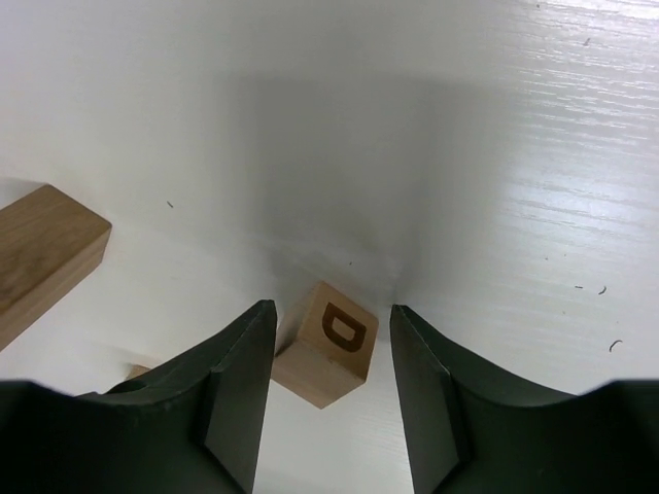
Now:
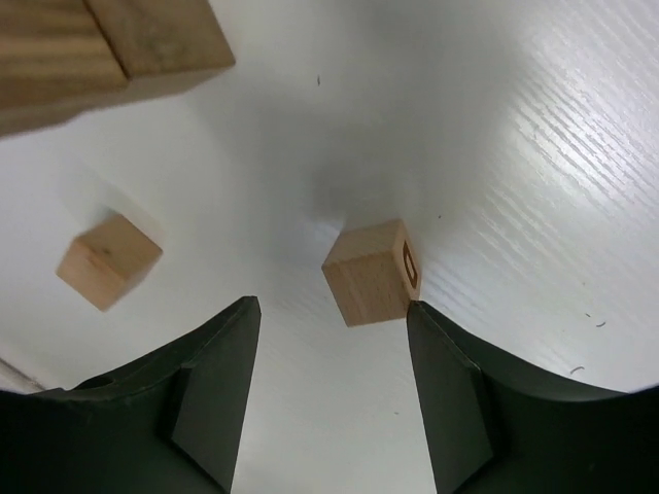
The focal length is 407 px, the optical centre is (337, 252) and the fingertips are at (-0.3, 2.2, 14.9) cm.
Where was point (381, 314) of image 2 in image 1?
[336, 390]
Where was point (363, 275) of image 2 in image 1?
[294, 364]
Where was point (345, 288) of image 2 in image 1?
[293, 382]
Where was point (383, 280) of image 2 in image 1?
[312, 362]
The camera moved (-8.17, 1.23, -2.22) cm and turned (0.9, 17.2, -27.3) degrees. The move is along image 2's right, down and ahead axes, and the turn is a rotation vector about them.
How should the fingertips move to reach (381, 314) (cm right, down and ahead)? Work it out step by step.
In image 1: (336, 390)
Lens distortion: small
Corrected for the turn = (336, 390) rotated by (-0.9, -17.2, 27.3) degrees = (143, 360)
Parallax in x = 143 − 381 = -238 px
Pixels from centre = 143 − 337 = -194 px
Depth = (focal length × move right − pixels from centre × move ahead) / parallax = (407 × (-8.17) − (-194) × (-2.22)) / (-238) = (-3325.19 − 430.68) / (-238) = -3755.87 / (-238) = 15.8 cm
Right of the camera = (x − centre x) × depth / focal length = (381 − 337) × 15.8 / 407 = 1.7 cm
Down from the camera = (y − centre y) × depth / focal length = (314 − 252) × 15.8 / 407 = 2.4 cm
From the fingertips = (right, down, depth) − fingertips = (1.7, 2.4, 15.8) − (-0.3, 2.2, 14.9) = (2.0, 0.2, 0.9) cm
Would closing now pinch that exact spot? maybe
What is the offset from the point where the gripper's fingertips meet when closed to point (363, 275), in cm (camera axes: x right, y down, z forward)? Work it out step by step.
In image 1: (294, 364)
Lens distortion: small
Corrected for the turn = (294, 364) rotated by (-0.9, -17.2, 27.3) degrees = (111, 316)
Parallax in x = 111 − 363 = -252 px
Pixels from centre = 111 − 337 = -226 px
Depth = (focal length × move right − pixels from centre × move ahead) / parallax = (407 × (-8.17) − (-226) × (-2.22)) / (-252) = (-3325.19 − 501.72) / (-252) = -3826.91 / (-252) = 15.2 cm
Right of the camera = (x − centre x) × depth / focal length = (363 − 337) × 15.2 / 407 = 1.0 cm
Down from the camera = (y − centre y) × depth / focal length = (275 − 252) × 15.2 / 407 = 0.9 cm
From the fingertips = (right, down, depth) − fingertips = (1.0, 0.9, 15.2) − (-0.3, 2.2, 14.9) = (1.3, -1.3, 0.3) cm
Would closing now pinch that exact spot? maybe
